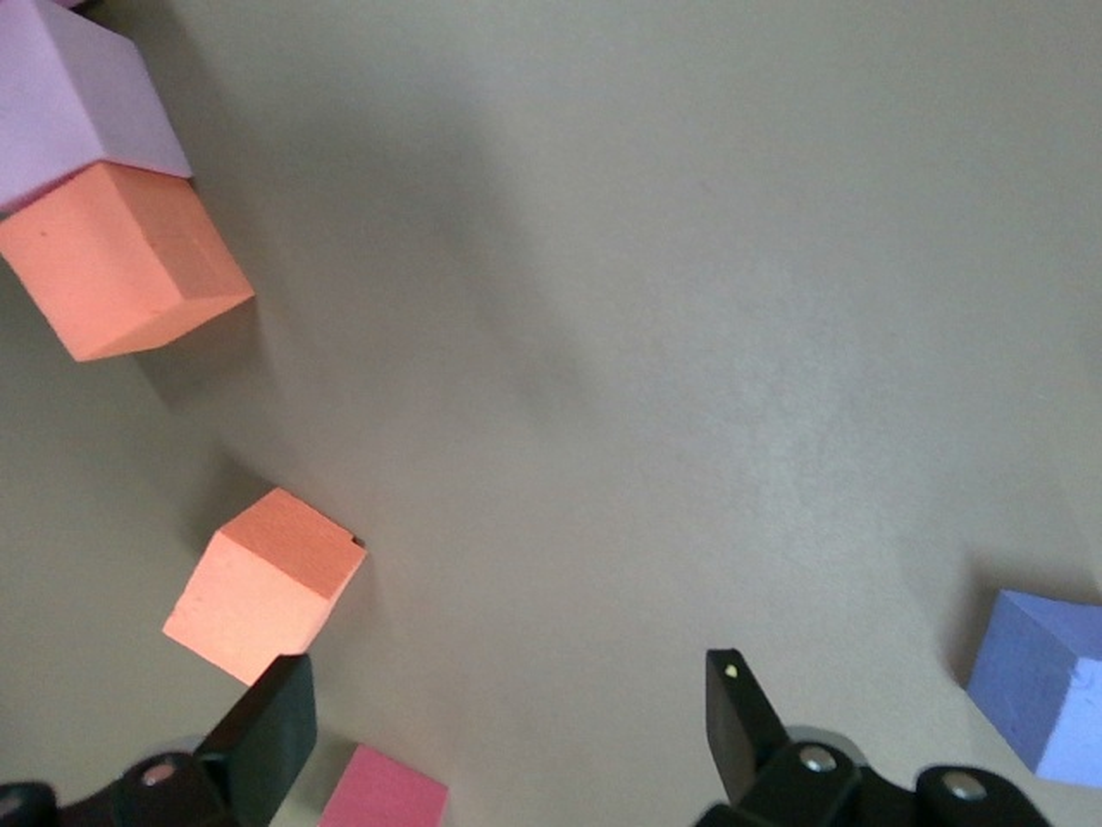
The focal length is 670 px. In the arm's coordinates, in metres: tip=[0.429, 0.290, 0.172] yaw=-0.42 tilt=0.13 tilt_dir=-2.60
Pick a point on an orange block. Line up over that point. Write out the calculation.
Orange block: at (121, 254)
Spot straight below the gripper: (555, 458)
Gap right in the picture: about -0.170 m
Gap up in the picture: about 0.103 m
Picture right, in the arm's axes = (cos(yaw), sin(yaw)) = (cos(-0.42), sin(-0.42)) = (0.913, -0.408)
Picture up, in the arm's axes = (-sin(yaw), cos(yaw)) = (0.408, 0.913)
Move = gap right * picture right + gap up * picture up = -0.170 * (0.913, -0.408) + 0.103 * (0.408, 0.913) = (-0.113, 0.163) m
Goal = tip + move = (0.429, 0.290) + (-0.113, 0.163) = (0.316, 0.453) m
Length of the move = sqrt((-0.113)^2 + 0.163^2) = 0.198 m
Already lined up (within 0.02 m)? 0.198 >= 0.02, so no
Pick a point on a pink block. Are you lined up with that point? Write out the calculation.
Pink block: at (381, 793)
Spot straight below the gripper: (555, 458)
Gap right in the picture: about -0.094 m
Gap up in the picture: about -0.181 m
Picture right, in the arm's axes = (cos(yaw), sin(yaw)) = (cos(-0.42), sin(-0.42)) = (0.913, -0.408)
Picture up, in the arm's axes = (-sin(yaw), cos(yaw)) = (0.408, 0.913)
Move = gap right * picture right + gap up * picture up = -0.094 * (0.913, -0.408) + (-0.181) * (0.408, 0.913) = (-0.160, -0.127) m
Goal = tip + move = (0.429, 0.290) + (-0.160, -0.127) = (0.269, 0.163) m
Length of the move = sqrt((-0.160)^2 + (-0.127)^2) = 0.204 m
Lined up (within 0.02 m)? 0.204 >= 0.02, so no
